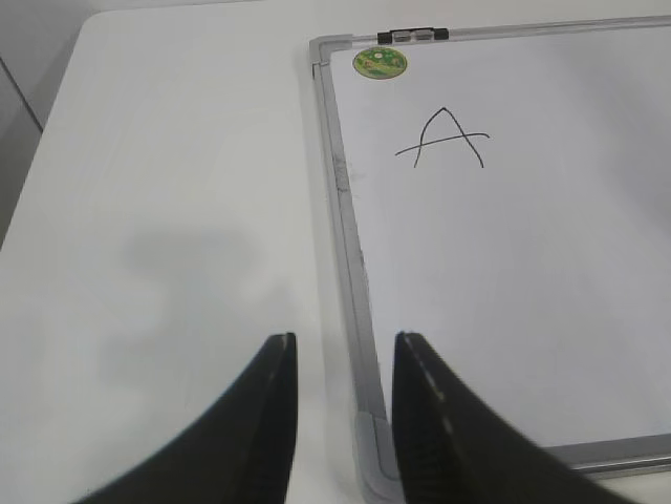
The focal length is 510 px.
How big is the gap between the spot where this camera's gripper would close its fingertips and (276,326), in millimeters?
246

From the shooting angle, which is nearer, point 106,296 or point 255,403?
point 255,403

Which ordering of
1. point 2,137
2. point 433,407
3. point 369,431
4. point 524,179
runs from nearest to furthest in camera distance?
point 433,407
point 369,431
point 524,179
point 2,137

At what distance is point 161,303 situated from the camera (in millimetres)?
370

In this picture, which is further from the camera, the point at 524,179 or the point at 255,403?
the point at 524,179

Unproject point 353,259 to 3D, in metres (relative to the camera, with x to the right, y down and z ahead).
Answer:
(0.014, 0.019, 0.392)

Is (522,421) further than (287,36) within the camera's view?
No

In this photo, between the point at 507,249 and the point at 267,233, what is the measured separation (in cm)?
18.7

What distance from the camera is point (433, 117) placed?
1.612 feet

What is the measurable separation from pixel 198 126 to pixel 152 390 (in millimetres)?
250

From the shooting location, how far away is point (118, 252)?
1.302 feet

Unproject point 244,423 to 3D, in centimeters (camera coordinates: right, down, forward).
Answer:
(-1.4, 2.9, 8.0)

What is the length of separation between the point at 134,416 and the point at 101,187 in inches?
8.01

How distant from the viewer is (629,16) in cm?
59.8

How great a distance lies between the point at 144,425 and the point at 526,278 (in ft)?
0.92

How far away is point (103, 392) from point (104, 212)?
153 mm

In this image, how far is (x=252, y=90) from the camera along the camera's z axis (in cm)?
51.5

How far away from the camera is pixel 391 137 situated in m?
0.47

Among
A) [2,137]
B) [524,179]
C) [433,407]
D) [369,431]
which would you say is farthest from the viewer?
[2,137]

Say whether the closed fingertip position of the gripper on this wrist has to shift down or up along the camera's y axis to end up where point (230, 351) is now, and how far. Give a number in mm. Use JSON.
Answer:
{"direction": "down", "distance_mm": 47}

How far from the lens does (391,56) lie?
21.55 inches

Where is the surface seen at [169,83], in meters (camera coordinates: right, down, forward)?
(-0.167, -0.152, 0.521)

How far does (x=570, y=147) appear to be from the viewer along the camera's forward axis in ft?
1.53

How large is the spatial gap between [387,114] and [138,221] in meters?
0.24

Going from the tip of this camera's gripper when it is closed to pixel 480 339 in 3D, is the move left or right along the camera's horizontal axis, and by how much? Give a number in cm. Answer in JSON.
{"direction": "right", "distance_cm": 9.7}

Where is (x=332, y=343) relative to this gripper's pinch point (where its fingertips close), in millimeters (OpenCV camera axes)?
(-4, 43, 232)

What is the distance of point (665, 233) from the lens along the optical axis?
40.9 cm
